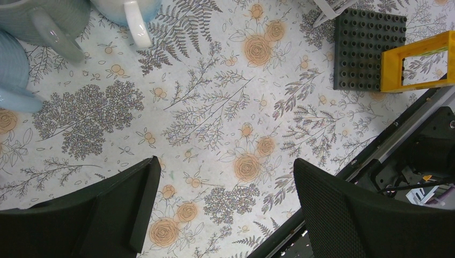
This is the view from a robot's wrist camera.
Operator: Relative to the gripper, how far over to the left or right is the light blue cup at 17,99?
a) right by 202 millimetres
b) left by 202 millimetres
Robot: b
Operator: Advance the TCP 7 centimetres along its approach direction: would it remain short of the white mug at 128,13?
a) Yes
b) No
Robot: a
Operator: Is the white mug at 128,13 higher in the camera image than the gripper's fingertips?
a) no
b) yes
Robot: b
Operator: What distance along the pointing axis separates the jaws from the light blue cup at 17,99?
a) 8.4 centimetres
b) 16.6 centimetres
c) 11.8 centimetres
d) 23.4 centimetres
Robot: a
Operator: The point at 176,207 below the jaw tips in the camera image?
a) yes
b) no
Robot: a
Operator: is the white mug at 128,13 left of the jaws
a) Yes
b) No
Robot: a
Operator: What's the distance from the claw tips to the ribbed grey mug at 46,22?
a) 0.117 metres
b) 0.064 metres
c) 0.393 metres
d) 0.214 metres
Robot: d
